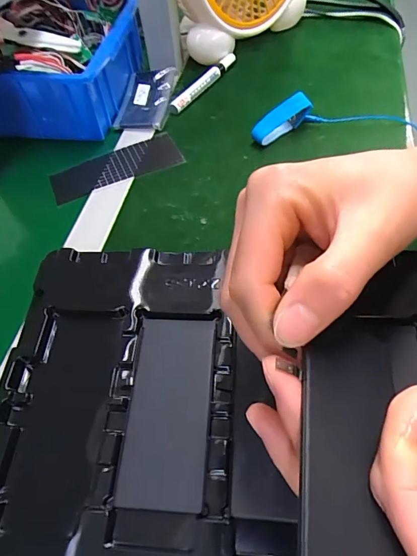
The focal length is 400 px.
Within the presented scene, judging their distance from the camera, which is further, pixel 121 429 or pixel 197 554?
pixel 121 429

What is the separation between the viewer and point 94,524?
20.1 centimetres

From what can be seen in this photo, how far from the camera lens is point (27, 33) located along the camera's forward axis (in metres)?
0.464

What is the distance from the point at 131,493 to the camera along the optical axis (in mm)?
211

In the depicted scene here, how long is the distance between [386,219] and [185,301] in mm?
147

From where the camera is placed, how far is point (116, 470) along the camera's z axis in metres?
0.219

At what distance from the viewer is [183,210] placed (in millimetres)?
408

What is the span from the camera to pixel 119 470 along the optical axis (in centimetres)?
21.9

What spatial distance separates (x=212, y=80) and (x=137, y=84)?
3.85 inches

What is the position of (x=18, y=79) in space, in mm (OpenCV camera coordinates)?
(-202, -212, 424)

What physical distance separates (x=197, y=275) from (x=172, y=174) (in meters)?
0.201

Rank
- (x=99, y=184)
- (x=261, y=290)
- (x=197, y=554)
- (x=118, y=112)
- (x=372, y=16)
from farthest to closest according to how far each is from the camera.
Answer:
1. (x=372, y=16)
2. (x=118, y=112)
3. (x=99, y=184)
4. (x=197, y=554)
5. (x=261, y=290)

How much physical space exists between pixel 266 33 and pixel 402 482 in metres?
0.632

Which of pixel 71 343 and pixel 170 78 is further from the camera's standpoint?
pixel 170 78

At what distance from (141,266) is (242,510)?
0.529ft

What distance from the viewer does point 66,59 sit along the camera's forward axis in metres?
0.457

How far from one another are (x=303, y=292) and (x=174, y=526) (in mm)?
143

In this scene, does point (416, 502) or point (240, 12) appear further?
point (240, 12)

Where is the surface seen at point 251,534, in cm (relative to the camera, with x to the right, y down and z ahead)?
(2.1, 12.6, 19.5)

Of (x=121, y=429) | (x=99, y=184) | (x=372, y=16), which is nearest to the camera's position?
(x=121, y=429)

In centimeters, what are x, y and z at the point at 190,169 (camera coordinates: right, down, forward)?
(-2.0, -12.0, 44.0)

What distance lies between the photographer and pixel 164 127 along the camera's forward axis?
19.02 inches

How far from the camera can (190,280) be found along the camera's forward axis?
0.901 feet
